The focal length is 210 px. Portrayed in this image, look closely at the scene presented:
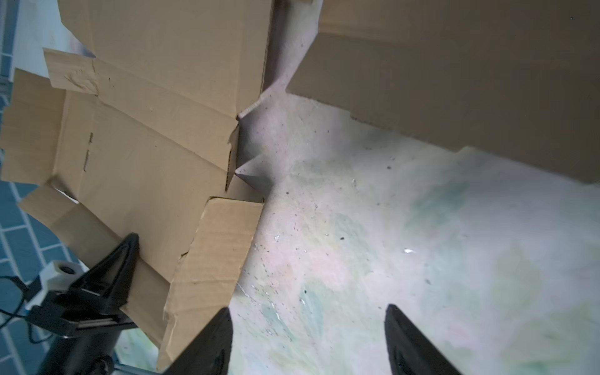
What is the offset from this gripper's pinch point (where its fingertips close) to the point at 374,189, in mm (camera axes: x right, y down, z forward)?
(51, -54, 58)

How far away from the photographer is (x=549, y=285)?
0.390 ft

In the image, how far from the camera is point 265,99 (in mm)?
178

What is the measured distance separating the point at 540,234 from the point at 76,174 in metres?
0.558

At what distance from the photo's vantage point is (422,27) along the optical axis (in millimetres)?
118

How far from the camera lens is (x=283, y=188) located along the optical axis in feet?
0.619

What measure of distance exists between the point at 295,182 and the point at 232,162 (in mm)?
70

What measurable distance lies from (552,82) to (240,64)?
0.192 metres

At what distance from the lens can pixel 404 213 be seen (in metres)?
0.146

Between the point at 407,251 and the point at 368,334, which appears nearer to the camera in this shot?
the point at 407,251

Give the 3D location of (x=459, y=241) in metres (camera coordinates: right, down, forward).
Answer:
(0.098, 0.027, 0.135)

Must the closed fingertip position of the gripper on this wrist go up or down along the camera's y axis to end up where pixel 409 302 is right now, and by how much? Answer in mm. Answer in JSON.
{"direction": "down", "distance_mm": 24}

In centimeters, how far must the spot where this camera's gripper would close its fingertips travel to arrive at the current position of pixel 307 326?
13.5

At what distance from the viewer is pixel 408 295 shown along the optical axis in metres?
0.157

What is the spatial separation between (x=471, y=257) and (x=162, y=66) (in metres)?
0.312

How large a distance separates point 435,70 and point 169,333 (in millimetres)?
248

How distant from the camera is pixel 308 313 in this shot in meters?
0.205

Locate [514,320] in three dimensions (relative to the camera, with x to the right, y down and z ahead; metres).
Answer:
(0.129, 0.072, 0.130)

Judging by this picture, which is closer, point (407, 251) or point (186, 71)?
point (407, 251)

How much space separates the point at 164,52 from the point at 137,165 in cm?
13.7

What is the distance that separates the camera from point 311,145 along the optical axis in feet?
0.553

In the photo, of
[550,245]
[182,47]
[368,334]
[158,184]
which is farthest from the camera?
[158,184]

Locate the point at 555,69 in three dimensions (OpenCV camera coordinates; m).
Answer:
(0.114, -0.054, 0.097)

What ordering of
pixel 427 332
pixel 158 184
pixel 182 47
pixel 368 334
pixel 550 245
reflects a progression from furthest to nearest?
pixel 158 184 → pixel 182 47 → pixel 368 334 → pixel 427 332 → pixel 550 245

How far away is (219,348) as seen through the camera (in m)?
0.079

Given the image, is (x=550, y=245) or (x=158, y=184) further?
(x=158, y=184)

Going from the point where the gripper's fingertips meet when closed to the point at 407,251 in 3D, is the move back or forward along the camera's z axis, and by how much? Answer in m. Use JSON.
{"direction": "forward", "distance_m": 0.056}
